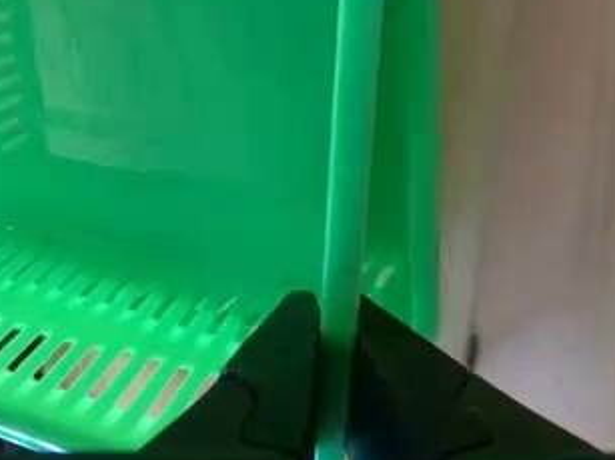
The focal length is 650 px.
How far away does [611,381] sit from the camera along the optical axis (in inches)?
9.00

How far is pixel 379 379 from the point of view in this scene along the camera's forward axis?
0.078 m

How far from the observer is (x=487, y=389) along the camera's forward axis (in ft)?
0.241

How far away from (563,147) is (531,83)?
0.024 meters

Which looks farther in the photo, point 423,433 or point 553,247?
point 553,247

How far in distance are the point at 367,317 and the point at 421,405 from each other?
1.03 inches

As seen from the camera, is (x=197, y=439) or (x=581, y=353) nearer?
(x=197, y=439)

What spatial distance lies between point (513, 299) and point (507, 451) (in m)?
0.184

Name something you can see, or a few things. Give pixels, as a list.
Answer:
- green basket (37, 109)

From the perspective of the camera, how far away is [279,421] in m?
0.064

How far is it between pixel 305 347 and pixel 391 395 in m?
0.014

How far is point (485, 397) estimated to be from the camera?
2.81 inches

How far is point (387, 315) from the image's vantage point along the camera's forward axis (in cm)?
9.6

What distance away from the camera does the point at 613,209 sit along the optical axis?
8.64 inches

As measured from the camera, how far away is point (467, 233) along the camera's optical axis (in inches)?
8.07

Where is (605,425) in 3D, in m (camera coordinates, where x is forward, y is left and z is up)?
(0.232, -0.104, -0.068)

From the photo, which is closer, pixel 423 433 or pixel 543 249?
pixel 423 433

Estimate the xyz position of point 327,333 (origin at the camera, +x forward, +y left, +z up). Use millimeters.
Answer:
(93, -3, -15)
